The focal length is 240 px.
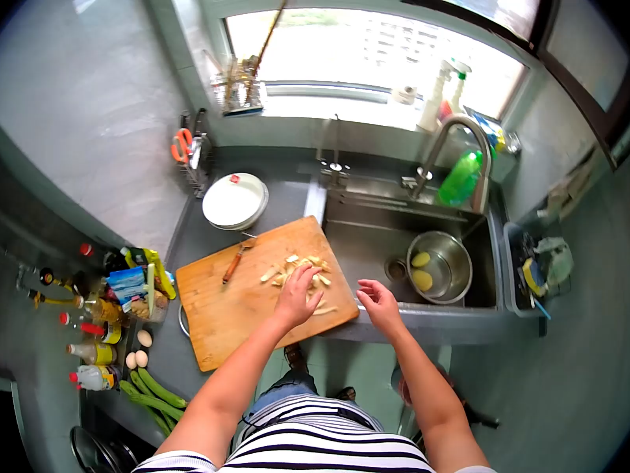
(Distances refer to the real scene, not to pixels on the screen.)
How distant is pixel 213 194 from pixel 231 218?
0.125 meters

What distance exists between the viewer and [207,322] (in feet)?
2.015

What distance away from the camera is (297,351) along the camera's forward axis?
49.32 inches

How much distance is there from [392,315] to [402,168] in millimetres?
570

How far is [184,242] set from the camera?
73.5cm

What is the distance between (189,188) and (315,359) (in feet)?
3.629

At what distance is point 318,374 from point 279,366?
229mm

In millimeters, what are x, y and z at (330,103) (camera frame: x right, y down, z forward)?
(54, -444, 725)

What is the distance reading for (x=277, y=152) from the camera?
84.1 centimetres

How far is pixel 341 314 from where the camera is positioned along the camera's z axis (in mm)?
615

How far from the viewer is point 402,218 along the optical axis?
4.485 feet

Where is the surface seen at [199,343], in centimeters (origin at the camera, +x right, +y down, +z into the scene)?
(-33.0, 30.3, 58.8)

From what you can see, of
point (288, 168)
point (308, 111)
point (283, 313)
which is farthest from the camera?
point (288, 168)

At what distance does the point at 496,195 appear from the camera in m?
0.769

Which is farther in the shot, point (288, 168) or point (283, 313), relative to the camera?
point (288, 168)

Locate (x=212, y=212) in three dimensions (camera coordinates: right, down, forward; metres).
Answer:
(-0.311, -0.074, 0.693)

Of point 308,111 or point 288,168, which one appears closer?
point 308,111

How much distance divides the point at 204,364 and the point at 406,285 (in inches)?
30.18

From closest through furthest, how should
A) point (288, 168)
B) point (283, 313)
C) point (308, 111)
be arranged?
point (283, 313) → point (308, 111) → point (288, 168)

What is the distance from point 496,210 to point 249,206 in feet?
3.044

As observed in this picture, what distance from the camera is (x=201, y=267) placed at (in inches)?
26.67

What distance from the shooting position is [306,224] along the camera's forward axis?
28.33 inches
